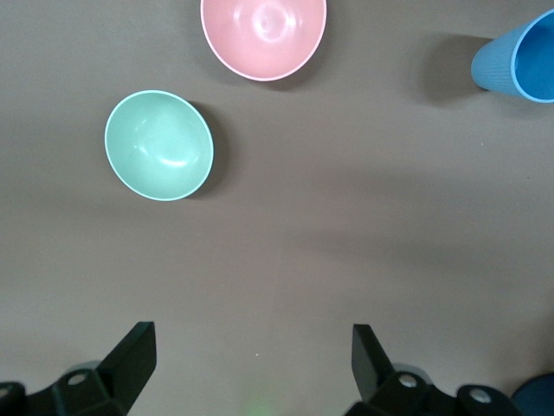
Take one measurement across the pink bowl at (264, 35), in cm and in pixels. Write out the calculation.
Physical span ≈ 12.4 cm
Opposite edges: (207, 40), (320, 40)
Span in the image = 320 − 207 = 113 px
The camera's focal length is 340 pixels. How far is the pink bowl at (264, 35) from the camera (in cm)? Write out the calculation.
Distance = focal length × physical span / span in the image = 340 × 12.4 / 113 = 37.3 cm
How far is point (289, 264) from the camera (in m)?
0.514
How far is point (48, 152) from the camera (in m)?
0.472
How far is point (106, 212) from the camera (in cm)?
49.9
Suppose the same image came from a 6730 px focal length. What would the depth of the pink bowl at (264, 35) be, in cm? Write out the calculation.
Distance = focal length × physical span / span in the image = 6730 × 12.4 / 113 = 738.5 cm
